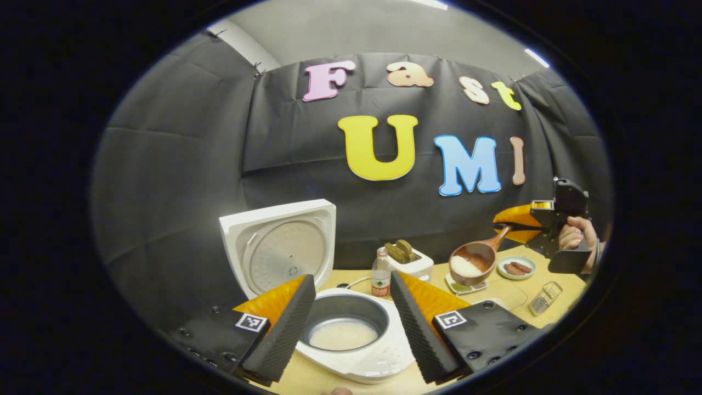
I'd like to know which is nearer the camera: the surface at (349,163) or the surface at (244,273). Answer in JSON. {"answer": "surface at (244,273)"}
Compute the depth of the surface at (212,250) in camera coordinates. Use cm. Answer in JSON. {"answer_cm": 53.4}
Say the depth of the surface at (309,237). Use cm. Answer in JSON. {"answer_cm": 36.2}
